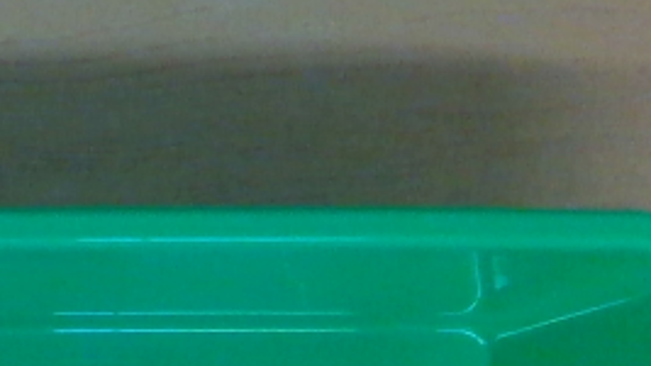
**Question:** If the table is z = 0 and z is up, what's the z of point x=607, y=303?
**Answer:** Its height is 8.6 centimeters.

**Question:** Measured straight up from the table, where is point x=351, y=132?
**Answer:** It's 0.0 centimeters up.

